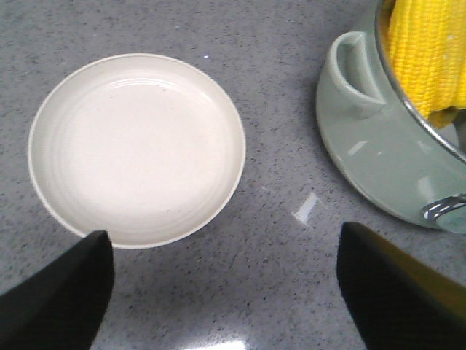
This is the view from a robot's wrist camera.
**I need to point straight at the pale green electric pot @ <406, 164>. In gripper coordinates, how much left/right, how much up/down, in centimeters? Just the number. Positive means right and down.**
15.0, 4.0

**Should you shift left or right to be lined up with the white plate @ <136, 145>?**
left

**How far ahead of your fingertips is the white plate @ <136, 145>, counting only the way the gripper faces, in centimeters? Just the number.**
23.2

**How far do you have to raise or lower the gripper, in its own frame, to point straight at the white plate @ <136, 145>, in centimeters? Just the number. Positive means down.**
4.4

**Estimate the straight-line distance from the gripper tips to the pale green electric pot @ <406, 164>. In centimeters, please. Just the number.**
22.9

